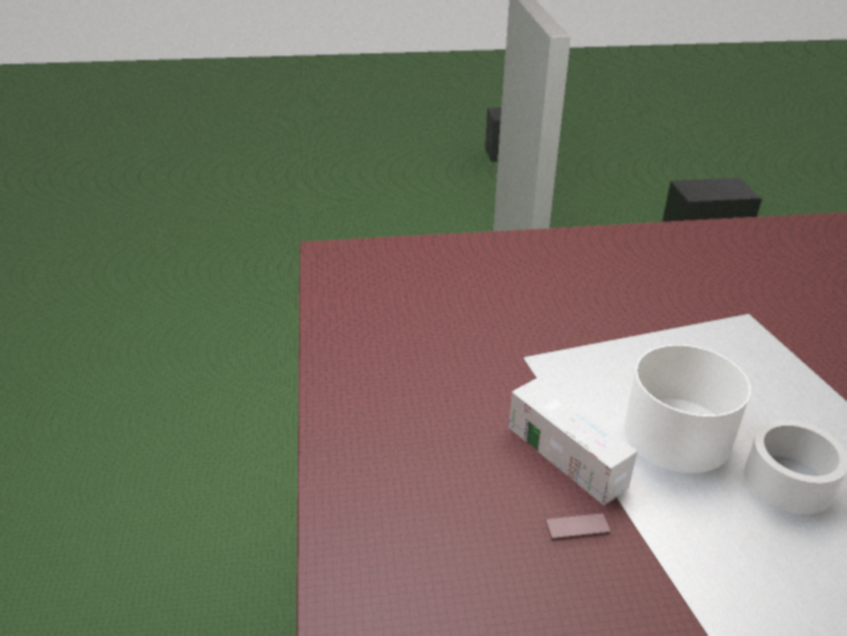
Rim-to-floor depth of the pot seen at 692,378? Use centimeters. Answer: 8.2
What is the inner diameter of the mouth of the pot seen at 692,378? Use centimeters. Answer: 12.1
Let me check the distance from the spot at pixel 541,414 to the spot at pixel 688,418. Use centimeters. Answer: 15.4
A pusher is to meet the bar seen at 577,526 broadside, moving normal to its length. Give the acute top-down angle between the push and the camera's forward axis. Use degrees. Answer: 8
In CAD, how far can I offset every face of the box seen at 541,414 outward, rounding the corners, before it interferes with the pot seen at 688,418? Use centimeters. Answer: 4.9
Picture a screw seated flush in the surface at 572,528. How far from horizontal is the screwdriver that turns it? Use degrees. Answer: 88
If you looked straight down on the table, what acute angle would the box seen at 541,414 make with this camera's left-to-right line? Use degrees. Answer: 53
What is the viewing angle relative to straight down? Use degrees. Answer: 55
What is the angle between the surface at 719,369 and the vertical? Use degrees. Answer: 0
